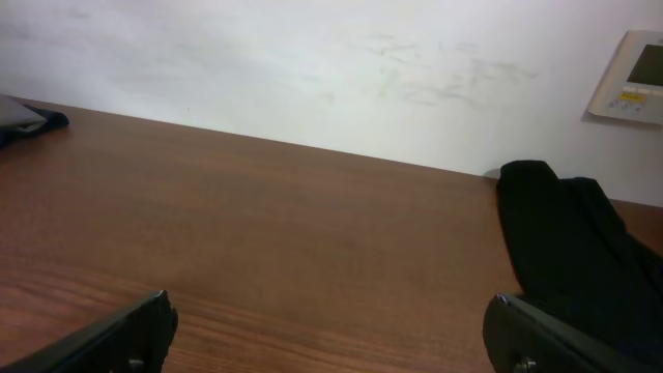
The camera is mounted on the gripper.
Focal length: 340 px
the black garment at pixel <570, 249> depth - 42 centimeters
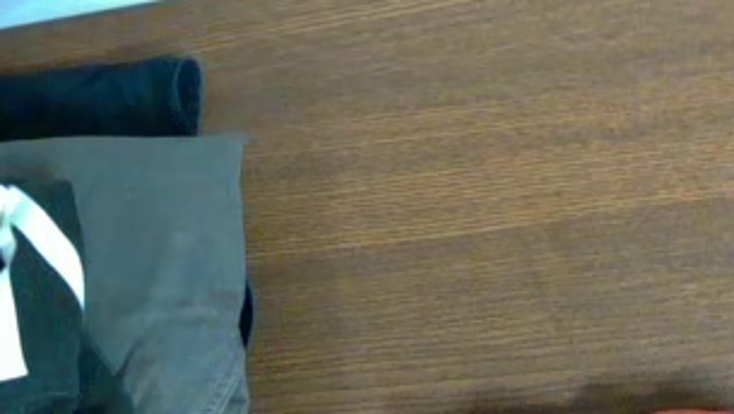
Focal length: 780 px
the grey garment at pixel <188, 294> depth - 31 centimeters
